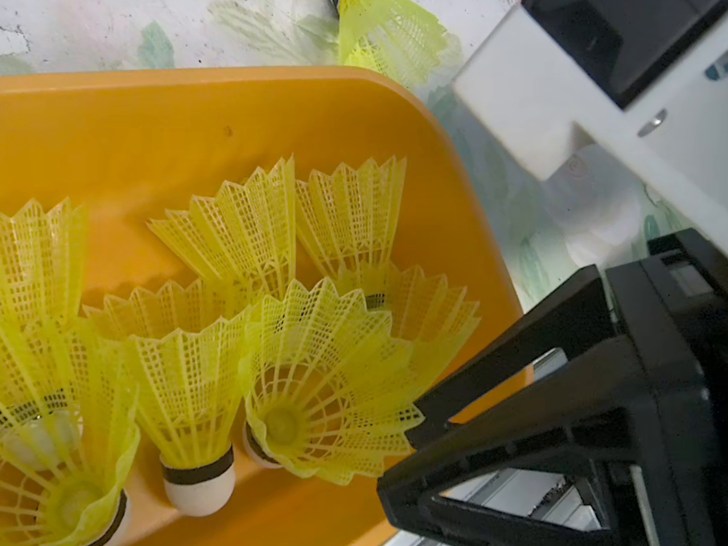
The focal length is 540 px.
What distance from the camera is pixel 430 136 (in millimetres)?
252

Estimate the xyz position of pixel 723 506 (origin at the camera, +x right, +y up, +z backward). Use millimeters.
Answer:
(72, -44, -112)

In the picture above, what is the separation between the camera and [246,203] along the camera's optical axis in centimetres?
20.6

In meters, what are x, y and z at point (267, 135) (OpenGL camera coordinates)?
(-0.044, 0.055, -0.236)

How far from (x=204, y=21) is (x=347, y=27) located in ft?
0.259

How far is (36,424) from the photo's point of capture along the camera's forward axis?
0.157 m

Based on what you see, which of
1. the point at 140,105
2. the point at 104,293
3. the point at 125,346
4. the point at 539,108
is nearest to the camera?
the point at 539,108

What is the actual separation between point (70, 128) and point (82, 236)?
35mm

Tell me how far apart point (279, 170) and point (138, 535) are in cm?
14.0

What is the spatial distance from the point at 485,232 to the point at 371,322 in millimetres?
75

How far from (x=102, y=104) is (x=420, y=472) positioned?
146mm

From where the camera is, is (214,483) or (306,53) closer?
(214,483)

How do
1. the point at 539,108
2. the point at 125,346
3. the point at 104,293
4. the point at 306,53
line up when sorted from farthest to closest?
the point at 306,53 > the point at 104,293 > the point at 125,346 > the point at 539,108

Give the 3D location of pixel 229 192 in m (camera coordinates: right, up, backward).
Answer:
(-0.052, 0.028, -0.203)

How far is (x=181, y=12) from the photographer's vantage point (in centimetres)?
27.6

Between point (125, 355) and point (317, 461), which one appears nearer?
point (125, 355)

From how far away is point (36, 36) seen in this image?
0.227m

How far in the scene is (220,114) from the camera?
0.696 ft

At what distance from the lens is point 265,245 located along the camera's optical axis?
0.215 meters

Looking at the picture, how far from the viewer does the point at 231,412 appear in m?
0.188

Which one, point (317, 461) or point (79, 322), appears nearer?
point (79, 322)

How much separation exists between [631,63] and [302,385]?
14.2cm

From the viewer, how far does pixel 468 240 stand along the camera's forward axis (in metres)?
0.256
